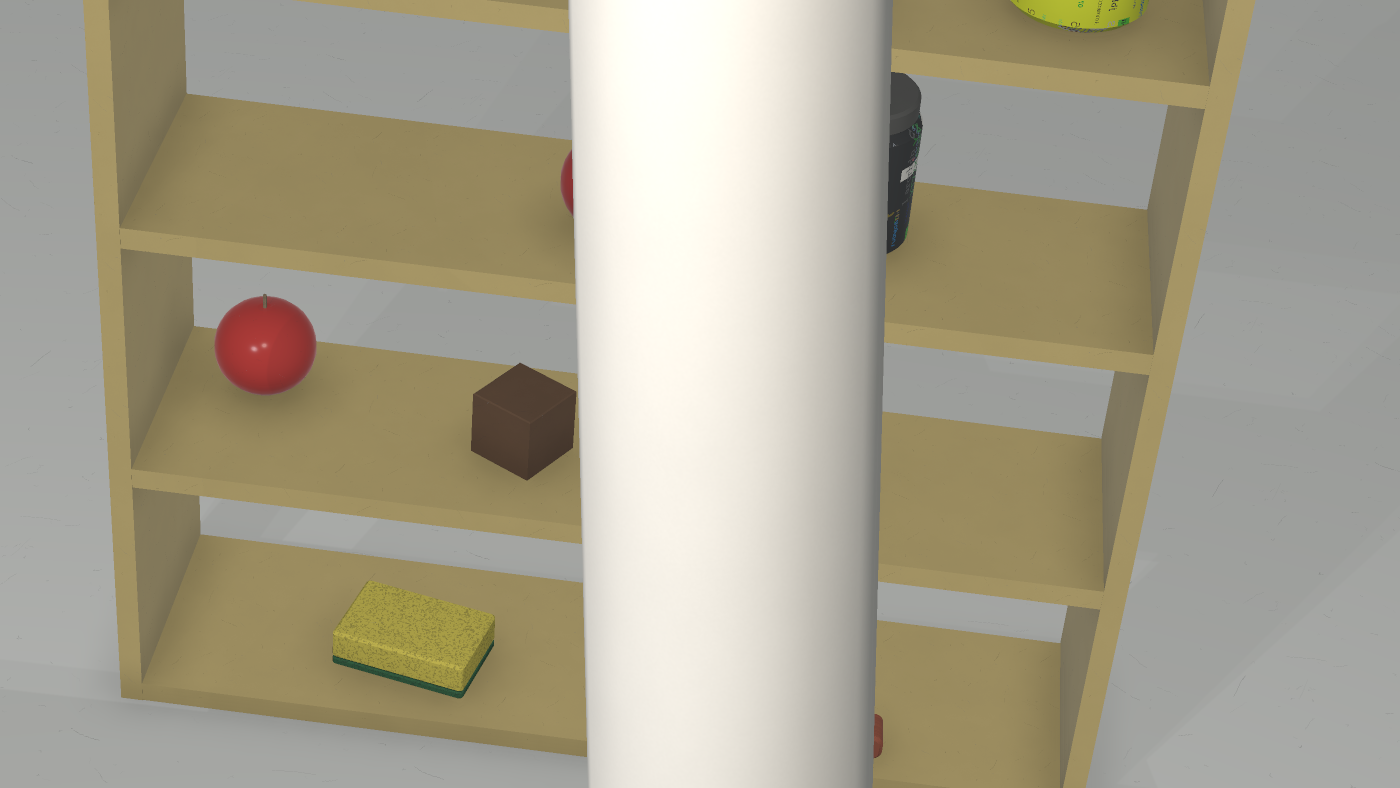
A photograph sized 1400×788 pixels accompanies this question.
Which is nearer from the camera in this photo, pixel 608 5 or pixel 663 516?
pixel 608 5

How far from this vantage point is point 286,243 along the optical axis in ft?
5.858

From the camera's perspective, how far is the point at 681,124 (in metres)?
0.552

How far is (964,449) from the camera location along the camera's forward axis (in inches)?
78.16

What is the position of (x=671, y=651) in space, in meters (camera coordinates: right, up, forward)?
(-0.006, -0.054, 0.604)

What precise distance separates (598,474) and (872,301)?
0.068 m

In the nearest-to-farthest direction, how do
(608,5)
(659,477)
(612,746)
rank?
(608,5) → (659,477) → (612,746)

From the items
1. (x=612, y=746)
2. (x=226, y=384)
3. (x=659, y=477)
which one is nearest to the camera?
(x=659, y=477)

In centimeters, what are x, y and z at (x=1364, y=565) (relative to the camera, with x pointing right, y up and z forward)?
(51.8, -13.4, 224.6)

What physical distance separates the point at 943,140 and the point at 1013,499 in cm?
83.5

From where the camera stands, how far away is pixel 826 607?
1.986 ft

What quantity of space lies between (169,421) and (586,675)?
4.409 feet

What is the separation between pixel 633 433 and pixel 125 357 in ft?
4.280

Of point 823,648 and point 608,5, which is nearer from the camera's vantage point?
point 608,5

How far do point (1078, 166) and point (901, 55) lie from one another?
3.505 feet

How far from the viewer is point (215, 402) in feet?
6.437

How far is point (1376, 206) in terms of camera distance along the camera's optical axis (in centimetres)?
268.3

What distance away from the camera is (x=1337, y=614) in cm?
219.5

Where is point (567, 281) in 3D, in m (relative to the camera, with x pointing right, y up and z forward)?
(-0.082, 0.069, 1.776)

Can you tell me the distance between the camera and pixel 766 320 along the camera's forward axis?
57.0 centimetres

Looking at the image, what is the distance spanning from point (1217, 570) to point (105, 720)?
84.9cm

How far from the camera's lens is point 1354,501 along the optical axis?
91.03 inches

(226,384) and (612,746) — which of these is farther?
(226,384)
